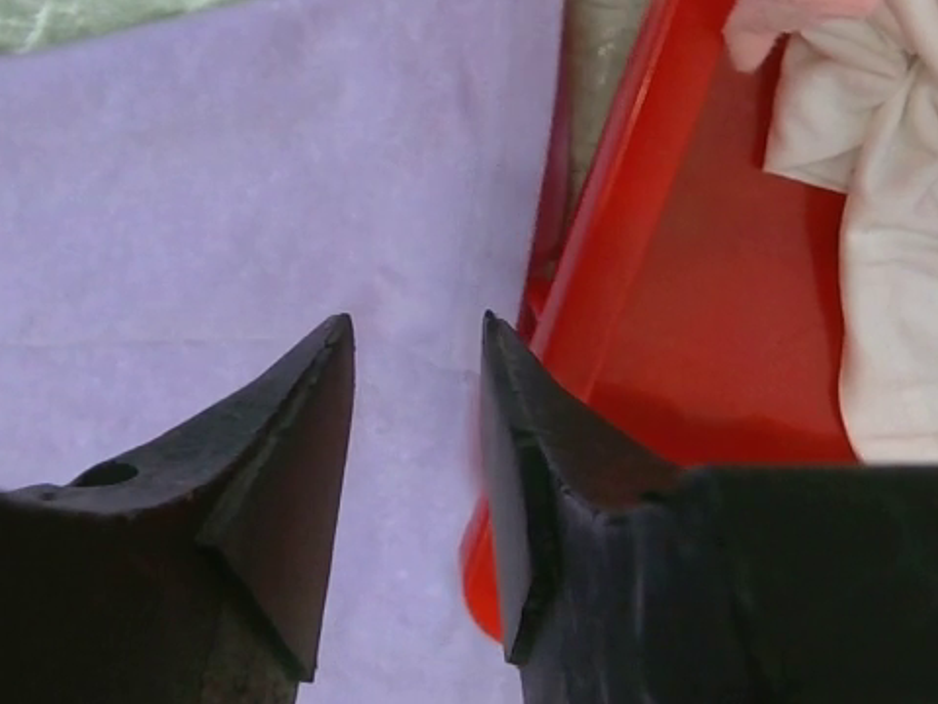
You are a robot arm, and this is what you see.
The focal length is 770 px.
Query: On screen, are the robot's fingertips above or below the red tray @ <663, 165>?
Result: The robot's fingertips appear below the red tray @ <663, 165> in the photo.
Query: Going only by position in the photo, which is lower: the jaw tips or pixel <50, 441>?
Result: Pixel <50, 441> is lower in the photo.
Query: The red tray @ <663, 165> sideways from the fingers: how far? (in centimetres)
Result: Approximately 5.1 centimeters to the right.
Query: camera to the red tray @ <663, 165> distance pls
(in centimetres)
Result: The depth is 15.9 centimeters.
